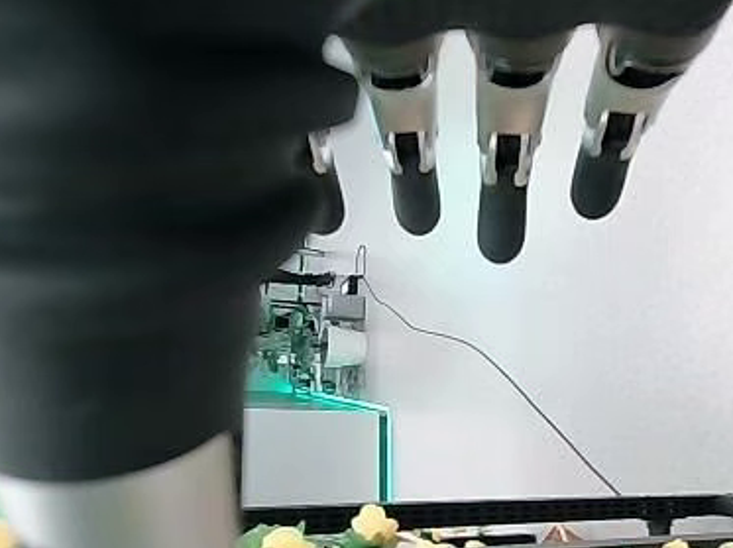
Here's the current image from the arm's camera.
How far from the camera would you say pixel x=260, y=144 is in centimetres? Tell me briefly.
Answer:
The camera is 5.8 cm from pixel x=260, y=144.
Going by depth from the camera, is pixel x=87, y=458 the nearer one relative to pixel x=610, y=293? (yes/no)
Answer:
Yes.
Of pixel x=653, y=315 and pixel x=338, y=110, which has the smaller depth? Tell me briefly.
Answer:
Pixel x=338, y=110 is closer to the camera.
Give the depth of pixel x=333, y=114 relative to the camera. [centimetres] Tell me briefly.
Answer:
6.6 cm, roughly.
